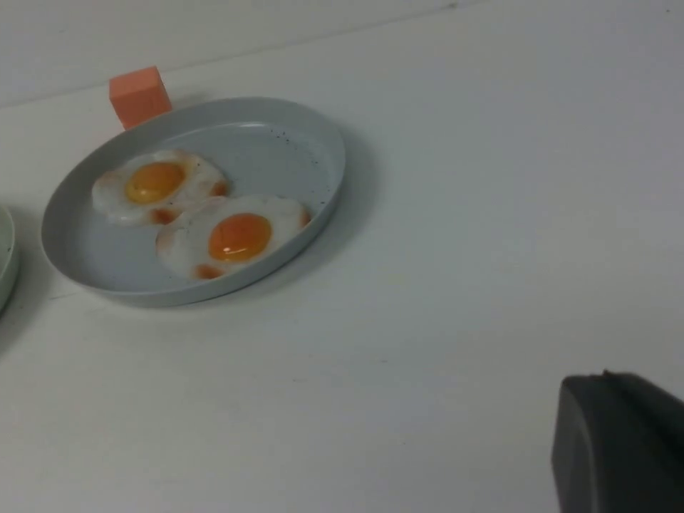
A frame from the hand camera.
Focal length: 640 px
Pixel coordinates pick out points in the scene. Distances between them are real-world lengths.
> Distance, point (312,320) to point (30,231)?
0.221 m
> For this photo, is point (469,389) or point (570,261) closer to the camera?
Point (469,389)
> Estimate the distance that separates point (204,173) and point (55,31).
0.227 m
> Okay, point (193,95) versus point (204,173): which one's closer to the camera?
Point (204,173)
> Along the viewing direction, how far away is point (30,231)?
0.424 m
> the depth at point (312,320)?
0.319 m
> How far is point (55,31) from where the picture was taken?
0.534 m
